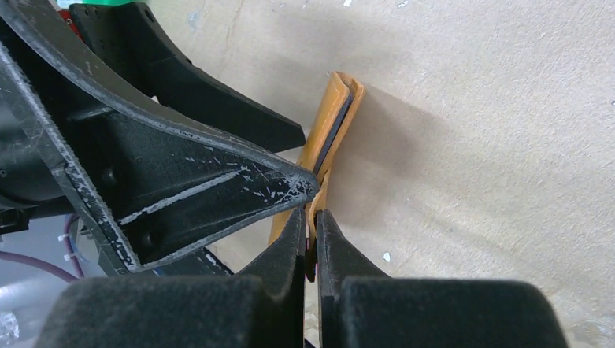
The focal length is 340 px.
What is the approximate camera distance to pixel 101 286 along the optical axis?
0.03 metres

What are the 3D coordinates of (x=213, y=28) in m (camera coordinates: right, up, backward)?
(-0.077, 0.120, -0.286)

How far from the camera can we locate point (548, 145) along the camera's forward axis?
163 mm

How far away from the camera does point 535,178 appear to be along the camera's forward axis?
6.58 inches

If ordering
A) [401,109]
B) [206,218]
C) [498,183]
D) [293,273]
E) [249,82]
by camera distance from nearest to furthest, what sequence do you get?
[293,273], [206,218], [498,183], [401,109], [249,82]

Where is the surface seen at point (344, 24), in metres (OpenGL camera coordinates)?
(0.024, 0.096, -0.219)

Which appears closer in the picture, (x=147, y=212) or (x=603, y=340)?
(x=147, y=212)

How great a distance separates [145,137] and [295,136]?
101 mm

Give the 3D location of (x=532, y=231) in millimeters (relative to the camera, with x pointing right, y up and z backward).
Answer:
(115, -29, -169)

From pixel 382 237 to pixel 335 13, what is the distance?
0.15 meters

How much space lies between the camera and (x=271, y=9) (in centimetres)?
25.1

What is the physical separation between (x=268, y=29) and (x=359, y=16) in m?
0.07

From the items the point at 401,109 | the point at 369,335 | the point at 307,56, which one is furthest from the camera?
the point at 307,56

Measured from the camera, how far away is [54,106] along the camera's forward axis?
111 mm

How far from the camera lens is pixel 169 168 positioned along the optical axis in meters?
0.13

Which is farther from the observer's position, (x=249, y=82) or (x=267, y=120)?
(x=249, y=82)

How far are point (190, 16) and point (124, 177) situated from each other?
220mm

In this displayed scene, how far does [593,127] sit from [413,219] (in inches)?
3.85

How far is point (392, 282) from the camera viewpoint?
0.03 m

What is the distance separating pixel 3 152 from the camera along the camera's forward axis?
5.55 inches

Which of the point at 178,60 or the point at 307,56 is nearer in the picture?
the point at 178,60

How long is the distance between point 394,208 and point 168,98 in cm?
14.9

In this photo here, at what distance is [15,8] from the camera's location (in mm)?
98
